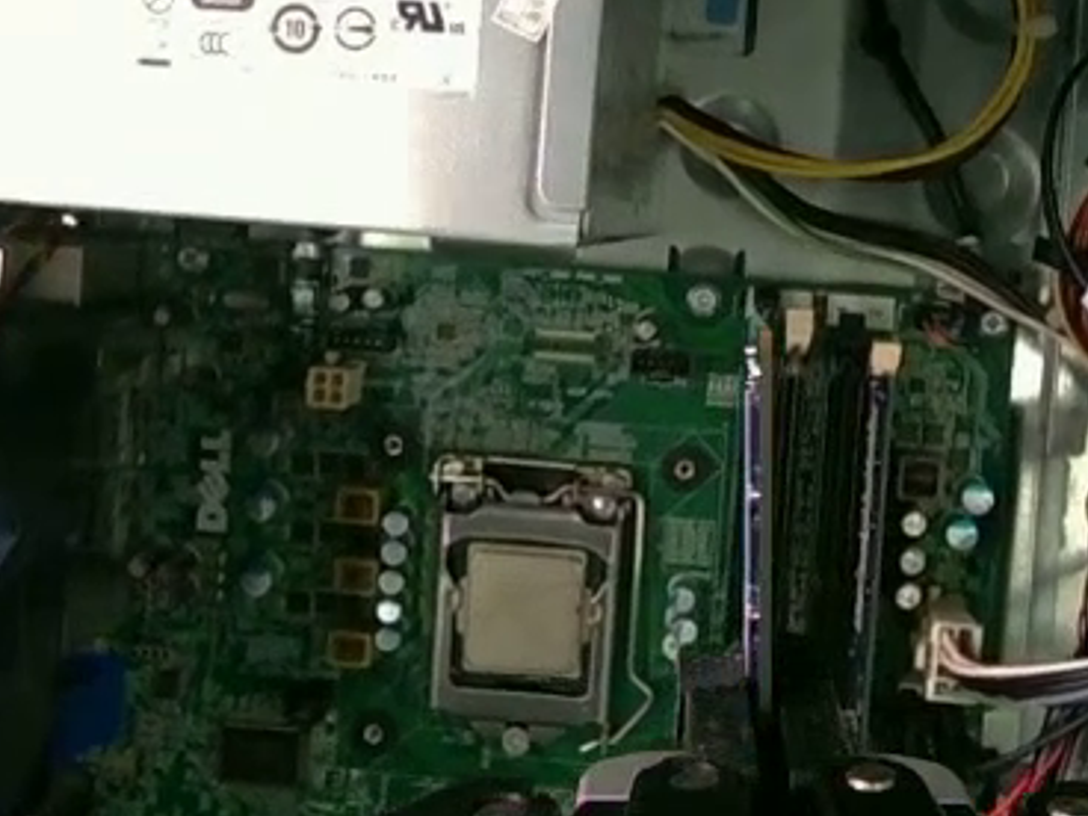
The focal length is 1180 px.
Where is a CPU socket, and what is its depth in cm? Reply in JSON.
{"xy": [530, 601], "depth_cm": 29.3}
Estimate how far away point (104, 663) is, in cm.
29.8
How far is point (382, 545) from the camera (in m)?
0.298
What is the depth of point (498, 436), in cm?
29.9
